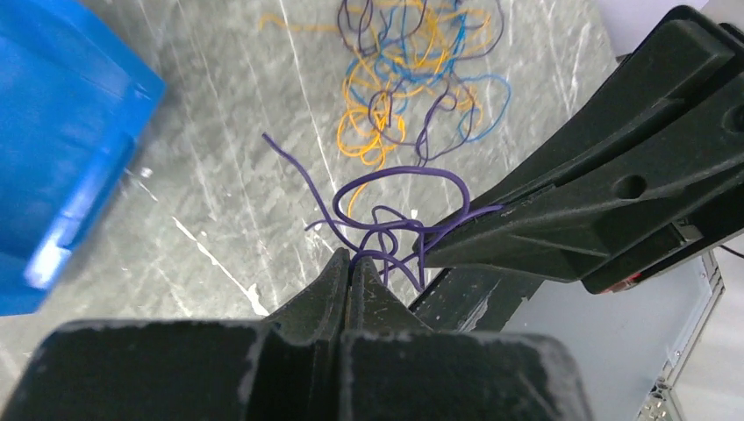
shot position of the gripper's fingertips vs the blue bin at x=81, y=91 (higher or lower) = lower
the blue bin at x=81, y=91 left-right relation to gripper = left
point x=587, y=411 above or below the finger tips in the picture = below
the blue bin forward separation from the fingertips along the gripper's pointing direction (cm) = 14.3
